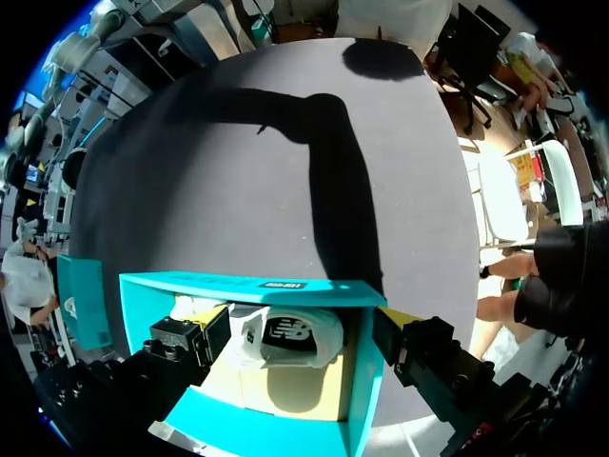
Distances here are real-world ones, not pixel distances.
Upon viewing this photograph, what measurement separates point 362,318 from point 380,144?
293 millimetres

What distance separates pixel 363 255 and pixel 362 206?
7.9 cm

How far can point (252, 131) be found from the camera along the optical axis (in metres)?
0.361

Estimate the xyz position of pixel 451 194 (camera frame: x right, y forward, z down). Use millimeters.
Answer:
(269, 287, -70)

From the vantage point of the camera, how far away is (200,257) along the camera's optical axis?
346mm

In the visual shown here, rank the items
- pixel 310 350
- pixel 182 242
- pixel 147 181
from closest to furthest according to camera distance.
1. pixel 310 350
2. pixel 182 242
3. pixel 147 181

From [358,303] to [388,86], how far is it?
448mm

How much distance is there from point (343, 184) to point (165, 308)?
1.339 ft

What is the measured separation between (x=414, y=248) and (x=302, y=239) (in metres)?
0.185

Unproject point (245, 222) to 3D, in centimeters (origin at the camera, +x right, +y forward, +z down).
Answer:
(-9.8, 33.9, -1.9)

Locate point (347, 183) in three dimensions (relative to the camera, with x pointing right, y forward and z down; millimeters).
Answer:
(74, 319, -82)

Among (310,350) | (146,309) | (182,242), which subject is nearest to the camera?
(310,350)

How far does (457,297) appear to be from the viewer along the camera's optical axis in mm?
265

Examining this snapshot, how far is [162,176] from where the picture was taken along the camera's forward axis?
39.1 centimetres

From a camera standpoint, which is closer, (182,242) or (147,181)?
(182,242)

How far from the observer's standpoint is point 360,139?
0.325 meters

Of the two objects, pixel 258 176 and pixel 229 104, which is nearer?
pixel 258 176

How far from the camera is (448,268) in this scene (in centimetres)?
27.5

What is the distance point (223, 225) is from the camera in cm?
34.5

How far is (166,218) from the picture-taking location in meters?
0.372

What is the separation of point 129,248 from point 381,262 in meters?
0.591

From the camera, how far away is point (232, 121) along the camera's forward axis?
1.226 ft

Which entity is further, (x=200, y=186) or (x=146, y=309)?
(x=200, y=186)
